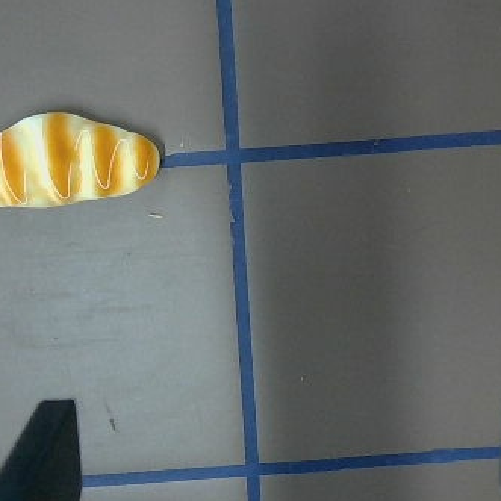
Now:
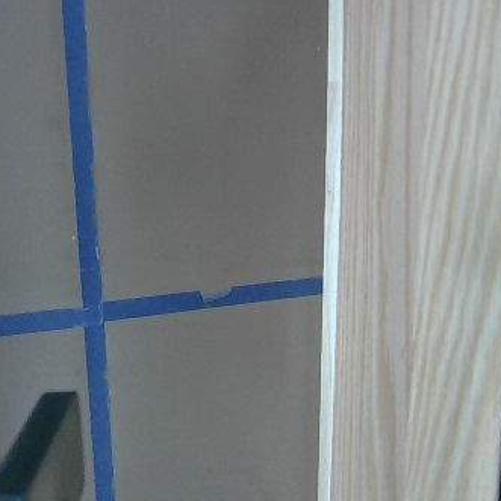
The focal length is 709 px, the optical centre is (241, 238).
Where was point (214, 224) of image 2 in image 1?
out of view
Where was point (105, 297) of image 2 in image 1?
out of view
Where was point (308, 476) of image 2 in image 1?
out of view
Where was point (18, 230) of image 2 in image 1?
out of view
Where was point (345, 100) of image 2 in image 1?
out of view
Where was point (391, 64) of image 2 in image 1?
out of view
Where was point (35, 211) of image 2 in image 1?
out of view
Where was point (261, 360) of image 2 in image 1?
out of view
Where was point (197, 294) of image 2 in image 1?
out of view
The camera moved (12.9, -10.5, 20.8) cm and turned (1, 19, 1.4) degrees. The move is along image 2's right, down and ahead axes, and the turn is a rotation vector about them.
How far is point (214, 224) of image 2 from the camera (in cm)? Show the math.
Same point in image 1: out of view, so can't triangulate
Depth ≈ 35.1 cm
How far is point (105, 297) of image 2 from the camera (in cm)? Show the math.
Same point in image 1: out of view, so can't triangulate
Depth ≈ 33.9 cm
